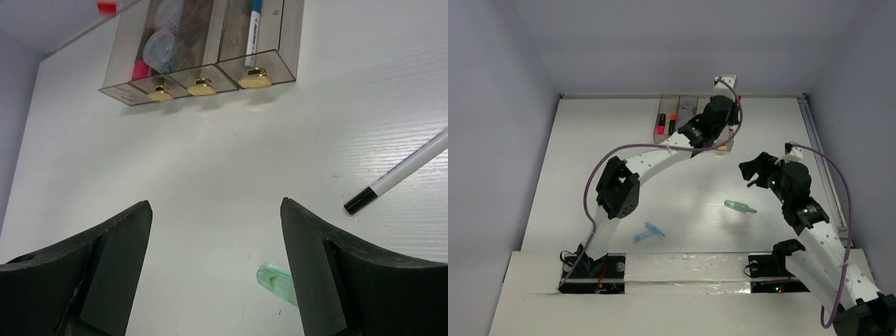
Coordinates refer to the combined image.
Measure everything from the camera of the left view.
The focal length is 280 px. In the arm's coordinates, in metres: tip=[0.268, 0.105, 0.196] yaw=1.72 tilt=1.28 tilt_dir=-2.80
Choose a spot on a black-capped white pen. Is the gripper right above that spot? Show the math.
Black-capped white pen: pixel (400, 173)
Where the gripper would land: (312, 236)
Gap right in the picture ≈ 0.089 m
Gap up in the picture ≈ 0.048 m
Picture right, in the arm's axes = (cos(yaw), sin(yaw)) = (cos(1.72), sin(1.72)) = (-0.149, 0.989)
Picture up, in the arm's axes = (-sin(yaw), cos(yaw)) = (-0.989, -0.149)
Move = gap right × picture right + gap up × picture up = 0.089 × (-0.149, 0.989) + 0.048 × (-0.989, -0.149) = (-0.061, 0.081) m
New position = tip + move = (0.268, 0.105) + (-0.061, 0.081) = (0.207, 0.186) m
Distance to move = √((-0.061)² + 0.081²) = 0.101 m
Lined up (within 0.02 m)? 0.101 ≥ 0.02, so no
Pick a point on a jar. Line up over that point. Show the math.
Jar: pixel (165, 45)
Where the gripper would land: (312, 236)
Gap right in the picture ≈ -0.166 m
Gap up in the picture ≈ 0.284 m
Picture right, in the arm's axes = (cos(yaw), sin(yaw)) = (cos(1.72), sin(1.72)) = (-0.149, 0.989)
Picture up, in the arm's axes = (-sin(yaw), cos(yaw)) = (-0.989, -0.149)
Move = gap right × picture right + gap up × picture up = -0.166 × (-0.149, 0.989) + 0.284 × (-0.989, -0.149) = (-0.256, -0.206) m
New position = tip + move = (0.268, 0.105) + (-0.256, -0.206) = (0.012, -0.101) m
Distance to move = √((-0.256)² + (-0.206)²) = 0.329 m
Lined up before moving (within 0.02 m)? 0.329 ≥ 0.02, so no
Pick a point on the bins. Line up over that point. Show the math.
Bins: pixel (203, 69)
Where the gripper would land: (312, 236)
Gap right in the picture ≈ -0.090 m
Gap up in the picture ≈ 0.202 m
Picture right, in the arm's axes = (cos(yaw), sin(yaw)) = (cos(1.72), sin(1.72)) = (-0.149, 0.989)
Picture up, in the arm's axes = (-sin(yaw), cos(yaw)) = (-0.989, -0.149)
Move = gap right × picture right + gap up × picture up = -0.090 × (-0.149, 0.989) + 0.202 × (-0.989, -0.149) = (-0.186, -0.119) m
New position = tip + move = (0.268, 0.105) + (-0.186, -0.119) = (0.082, -0.014) m
Distance to move = √((-0.186)² + (-0.119)²) = 0.221 m
Lined up before moving (within 0.02 m)? 0.221 ≥ 0.02, so no
